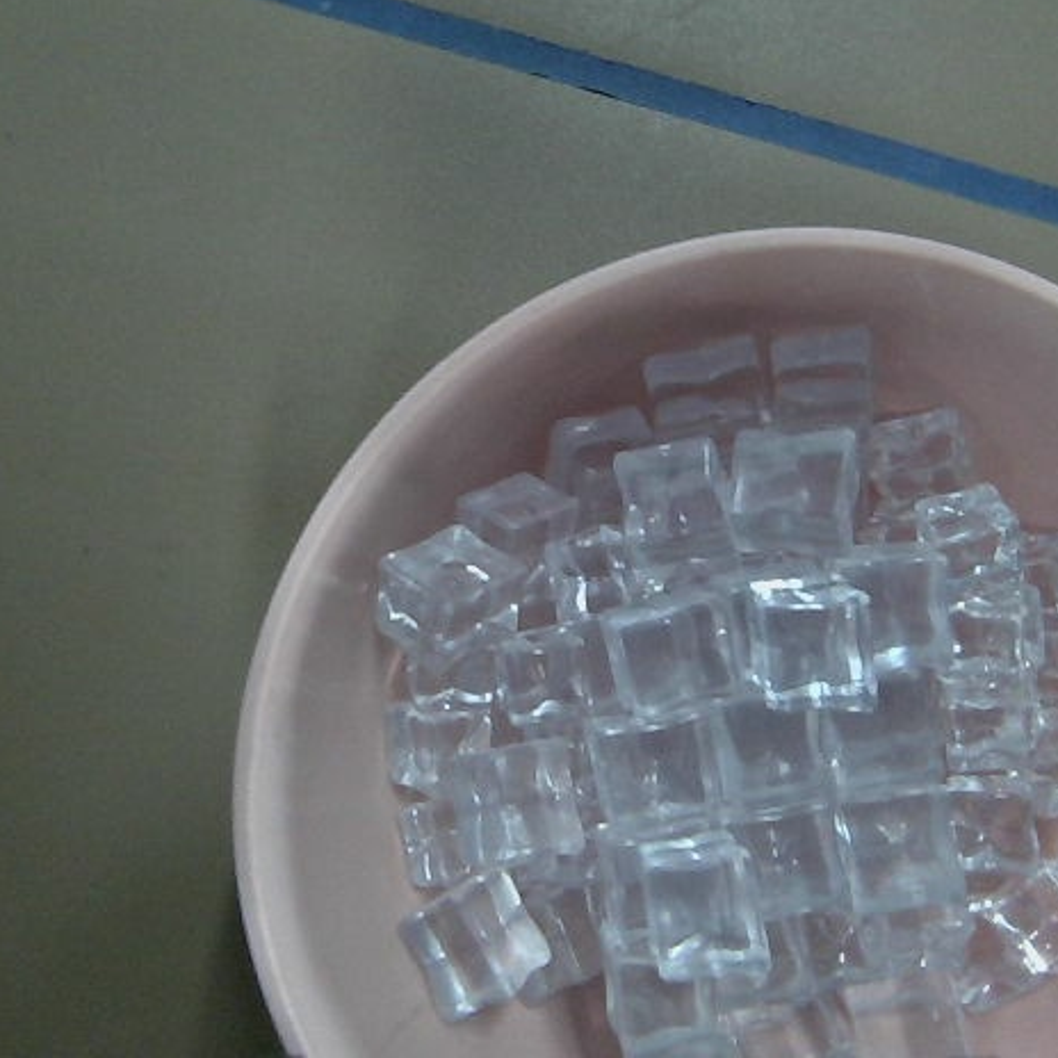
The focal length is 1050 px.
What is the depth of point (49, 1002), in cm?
27.3
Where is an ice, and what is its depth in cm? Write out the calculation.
Position in the image: (473, 942)
Edges: (449, 890), (505, 1000)
Apparent size = √((505 - 449)² + (1000 - 890)²) = 123 px
Real size ≈ 2.7 cm
Depth = focal length × real size / apparent size = 1050 × 2.7 / 123 = 23.0 cm
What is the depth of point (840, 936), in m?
0.23
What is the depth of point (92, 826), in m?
0.28
